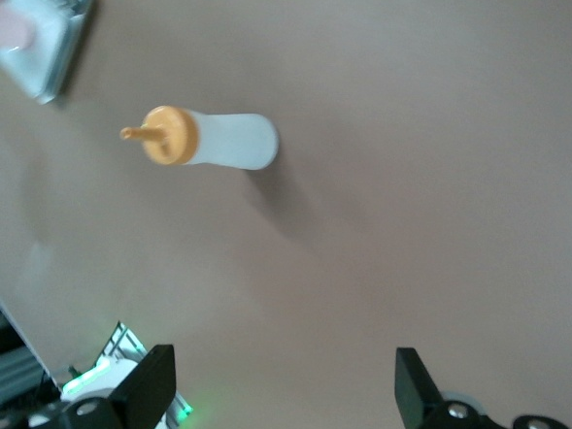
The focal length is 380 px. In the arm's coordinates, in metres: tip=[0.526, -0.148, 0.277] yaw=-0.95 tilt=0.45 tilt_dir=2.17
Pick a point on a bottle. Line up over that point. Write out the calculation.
Bottle: at (178, 136)
Going straight down, the gripper lands at: (412, 246)
Error right in the picture ≈ -0.176 m
Error up in the picture ≈ 0.115 m
Picture right, in the arm's axes = (cos(yaw), sin(yaw)) = (cos(-0.95), sin(-0.95)) = (0.582, -0.813)
Picture up, in the arm's axes = (-sin(yaw), cos(yaw)) = (0.813, 0.582)
Move = error right × picture right + error up × picture up = -0.176 × (0.582, -0.813) + 0.115 × (0.813, 0.582) = (-0.009, 0.210) m
Goal = tip + move = (0.526, -0.148) + (-0.009, 0.210) = (0.517, 0.062) m
Distance to move = √((-0.009)² + 0.210²) = 0.210 m
Lined up before the move (within 0.02 m)? 0.210 ≥ 0.02, so no
